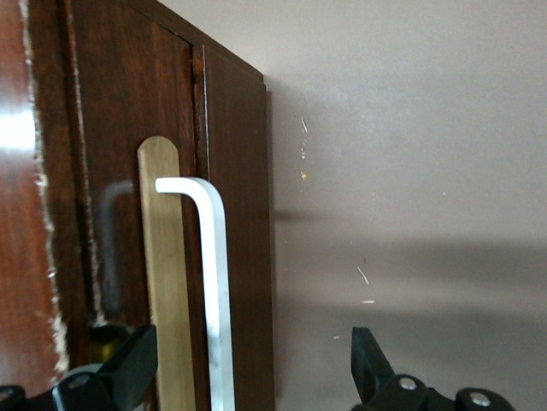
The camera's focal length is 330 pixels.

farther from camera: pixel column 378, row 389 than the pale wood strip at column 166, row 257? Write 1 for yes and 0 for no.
0

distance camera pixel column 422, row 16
Roughly 25.1 centimetres from the viewpoint.

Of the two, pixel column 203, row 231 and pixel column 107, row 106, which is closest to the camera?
Pixel column 107, row 106 is the nearer one.

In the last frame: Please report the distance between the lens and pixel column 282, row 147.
The camera is 30.2 centimetres from pixel column 282, row 147.

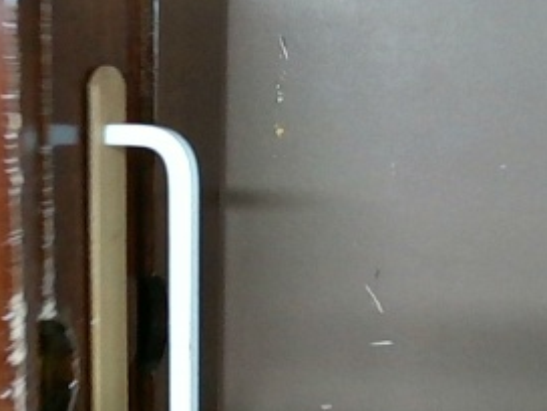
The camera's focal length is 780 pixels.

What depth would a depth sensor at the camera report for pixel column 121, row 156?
Estimated at 27.7 centimetres.

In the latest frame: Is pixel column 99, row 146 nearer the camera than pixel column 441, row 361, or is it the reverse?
Going with pixel column 99, row 146.

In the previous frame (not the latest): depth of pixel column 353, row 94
The depth is 27.5 centimetres.

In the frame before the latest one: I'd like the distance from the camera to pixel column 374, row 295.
Roughly 28.9 centimetres.

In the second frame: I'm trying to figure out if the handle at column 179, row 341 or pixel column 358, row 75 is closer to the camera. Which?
I'd say the handle at column 179, row 341.

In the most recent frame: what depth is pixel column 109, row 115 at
Looks like 26.9 centimetres.

